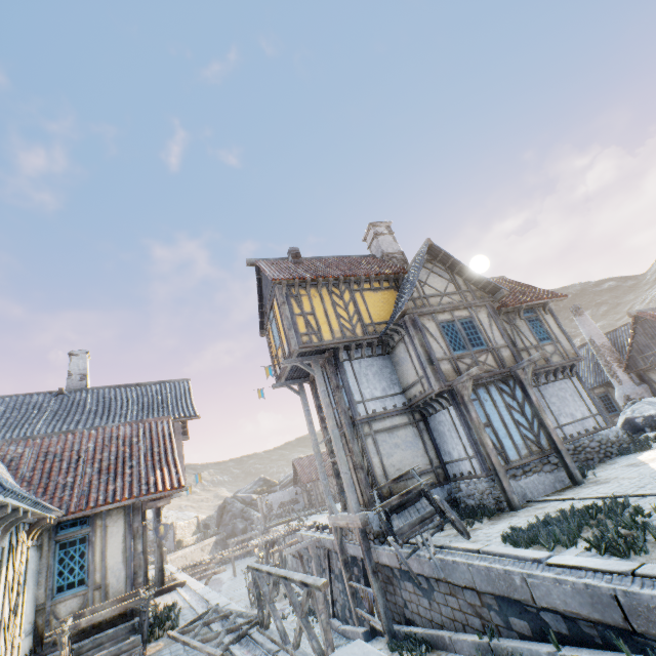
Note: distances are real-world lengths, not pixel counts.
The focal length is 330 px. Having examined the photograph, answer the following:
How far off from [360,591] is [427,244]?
13.1 metres

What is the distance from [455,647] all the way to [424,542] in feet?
6.62

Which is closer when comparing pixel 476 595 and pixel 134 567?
pixel 476 595

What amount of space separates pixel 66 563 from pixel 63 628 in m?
2.73

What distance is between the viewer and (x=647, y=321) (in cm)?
1853

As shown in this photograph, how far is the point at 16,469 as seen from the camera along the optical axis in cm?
1010

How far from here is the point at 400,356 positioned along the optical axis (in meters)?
13.4

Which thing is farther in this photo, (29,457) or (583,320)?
(583,320)

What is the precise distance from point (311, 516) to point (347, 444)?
21.7 m

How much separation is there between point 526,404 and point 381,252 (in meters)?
10.4

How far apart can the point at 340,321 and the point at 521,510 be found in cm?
860

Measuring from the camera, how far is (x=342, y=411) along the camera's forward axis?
41.3ft

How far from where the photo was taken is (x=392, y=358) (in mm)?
14062

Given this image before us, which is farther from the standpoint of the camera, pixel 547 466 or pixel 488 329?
pixel 488 329

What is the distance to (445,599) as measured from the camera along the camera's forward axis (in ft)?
25.2

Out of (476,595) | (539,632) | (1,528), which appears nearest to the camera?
(539,632)

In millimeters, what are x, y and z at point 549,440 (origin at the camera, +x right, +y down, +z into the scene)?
(7490, 3788, 11070)

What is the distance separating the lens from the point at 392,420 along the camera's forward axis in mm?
12789

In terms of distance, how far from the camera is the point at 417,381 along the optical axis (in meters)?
12.4

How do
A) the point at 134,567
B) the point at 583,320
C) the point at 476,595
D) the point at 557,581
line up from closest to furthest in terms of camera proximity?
1. the point at 557,581
2. the point at 476,595
3. the point at 134,567
4. the point at 583,320

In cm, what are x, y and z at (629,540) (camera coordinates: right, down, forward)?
(464, 327, 505)

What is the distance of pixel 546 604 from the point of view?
16.4 feet

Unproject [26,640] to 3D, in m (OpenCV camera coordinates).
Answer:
(-6.90, 7.13, 7.49)
